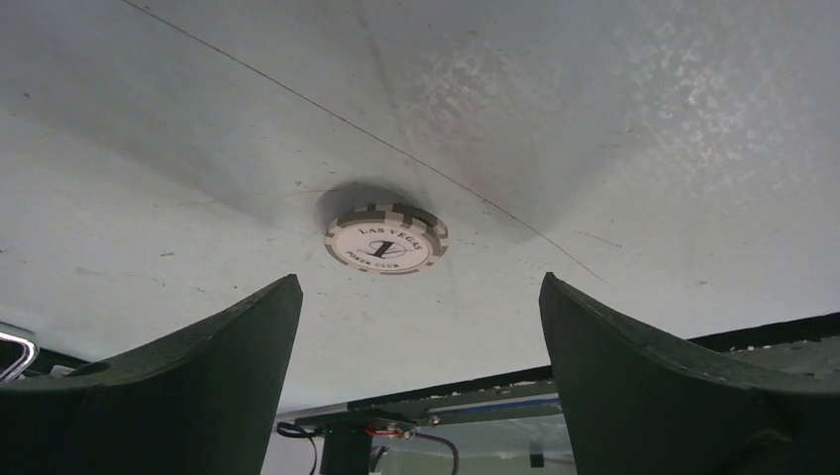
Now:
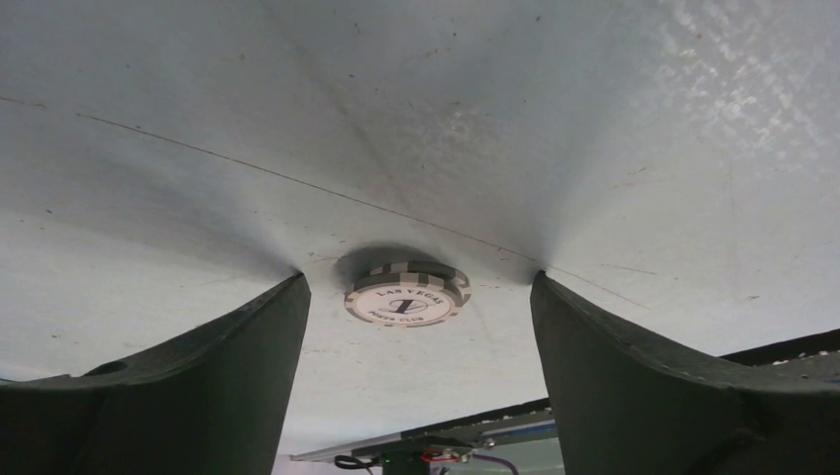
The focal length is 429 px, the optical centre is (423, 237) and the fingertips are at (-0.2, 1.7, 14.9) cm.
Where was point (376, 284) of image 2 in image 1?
[361, 219]
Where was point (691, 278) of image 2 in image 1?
[652, 256]
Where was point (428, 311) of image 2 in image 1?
[405, 257]
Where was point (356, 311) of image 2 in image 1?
[334, 249]
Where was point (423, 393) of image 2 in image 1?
[379, 358]
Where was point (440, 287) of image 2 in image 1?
[422, 230]
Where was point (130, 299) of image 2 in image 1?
[95, 215]
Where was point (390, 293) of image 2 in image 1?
[372, 232]
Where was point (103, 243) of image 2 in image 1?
[79, 144]
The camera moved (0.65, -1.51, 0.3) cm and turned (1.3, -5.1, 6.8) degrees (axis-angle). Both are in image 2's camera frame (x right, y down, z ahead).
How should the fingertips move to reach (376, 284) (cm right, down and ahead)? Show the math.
Match in image 1: (361, 219)
Lens distortion: small
Corrected for the turn = (361, 219) rotated by (-1.3, 5.1, -6.8) degrees = (398, 234)
Disparity in y = 234 − 284 = -50 px
Pixels from centre = 234 − 237 = -3 px
Depth = (focal length × move down − pixels from centre × move ahead) / disparity = (429 × (-1.51) − (-3) × 0.3) / (-50) = (-647.79 − (-0.9)) / (-50) = -646.89 / (-50) = 12.9 cm
Right of the camera = (x − centre x) × depth / focal length = (376 − 423) × 12.9 / 429 = -1.4 cm
Down from the camera = (y − centre y) × depth / focal length = (284 − 237) × 12.9 / 429 = 1.4 cm
From the fingertips = (right, down, depth) − fingertips = (-1.4, 1.4, 12.9) − (-0.2, 1.7, 14.9) = (-1.2, -0.3, -2.0) cm
Would the fingertips close on that exact spot? maybe
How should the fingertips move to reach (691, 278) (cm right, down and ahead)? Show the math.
Match in image 1: (652, 256)
Lens distortion: small
Corrected for the turn = (652, 256) rotated by (-1.3, 5.1, -6.8) degrees = (705, 236)
Disparity in y = 236 − 278 = -42 px
Pixels from centre = 236 − 237 = -1 px
Depth = (focal length × move down − pixels from centre × move ahead) / disparity = (429 × (-1.51) − (-1) × 0.3) / (-42) = (-647.79 − (-0.3)) / (-42) = -647.49 / (-42) = 15.4 cm
Right of the camera = (x − centre x) × depth / focal length = (691 − 423) × 15.4 / 429 = 9.6 cm
Down from the camera = (y − centre y) × depth / focal length = (278 − 237) × 15.4 / 429 = 1.5 cm
From the fingertips = (right, down, depth) − fingertips = (9.6, 1.5, 15.4) − (-0.2, 1.7, 14.9) = (9.8, -0.2, 0.5) cm
Would the fingertips close on that exact spot? no
